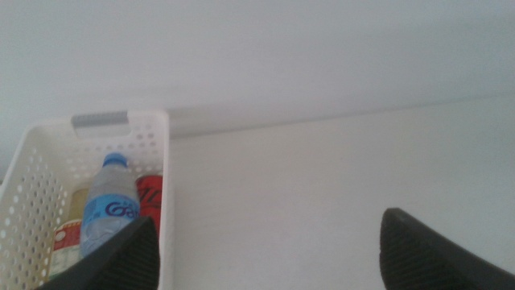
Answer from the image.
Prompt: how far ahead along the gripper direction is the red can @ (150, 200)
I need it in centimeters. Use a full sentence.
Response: Projected onto the approach axis, the distance from the fingertips to the red can @ (150, 200) comes to 33.8 centimeters.

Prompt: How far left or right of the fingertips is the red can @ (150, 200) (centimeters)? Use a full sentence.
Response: The left/right displacement of the red can @ (150, 200) relative to the tool tip is 15.0 centimeters to the left.

